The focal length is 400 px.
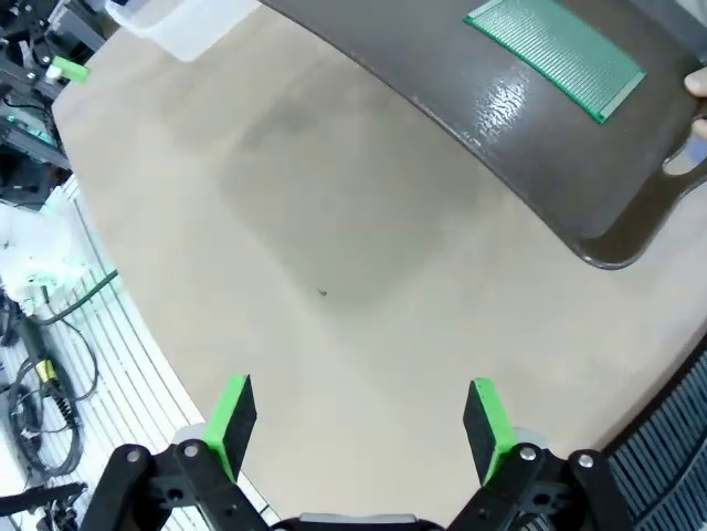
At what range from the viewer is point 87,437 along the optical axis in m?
0.562

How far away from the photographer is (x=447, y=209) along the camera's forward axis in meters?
0.363

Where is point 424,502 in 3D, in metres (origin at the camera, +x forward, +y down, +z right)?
(0.327, 0.213, 0.067)

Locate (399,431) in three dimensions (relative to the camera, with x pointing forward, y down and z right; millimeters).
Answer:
(343, 143, 42)

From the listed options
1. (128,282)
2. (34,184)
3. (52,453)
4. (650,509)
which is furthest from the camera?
(34,184)

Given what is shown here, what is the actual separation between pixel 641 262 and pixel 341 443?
0.343 m

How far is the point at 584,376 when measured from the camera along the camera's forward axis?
31.5 centimetres

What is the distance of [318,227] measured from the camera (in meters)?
0.385

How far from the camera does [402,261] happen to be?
1.196 feet

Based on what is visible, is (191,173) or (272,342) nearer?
(272,342)

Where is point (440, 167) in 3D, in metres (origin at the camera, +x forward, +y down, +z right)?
(0.370, -0.107, 0.085)

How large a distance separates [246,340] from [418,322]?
0.559ft

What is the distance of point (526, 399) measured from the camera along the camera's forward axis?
12.74 inches

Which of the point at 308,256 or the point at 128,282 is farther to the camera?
the point at 128,282

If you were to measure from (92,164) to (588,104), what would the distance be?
0.595 meters

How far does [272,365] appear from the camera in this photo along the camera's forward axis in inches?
14.77

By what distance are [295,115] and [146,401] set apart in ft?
1.571

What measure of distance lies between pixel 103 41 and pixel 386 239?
157.7cm

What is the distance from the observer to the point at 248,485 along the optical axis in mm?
490

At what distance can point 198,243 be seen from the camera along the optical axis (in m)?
0.411

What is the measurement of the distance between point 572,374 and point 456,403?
0.113 meters

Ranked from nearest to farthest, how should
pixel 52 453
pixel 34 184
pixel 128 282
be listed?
1. pixel 128 282
2. pixel 52 453
3. pixel 34 184

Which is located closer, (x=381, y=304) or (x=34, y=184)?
(x=381, y=304)
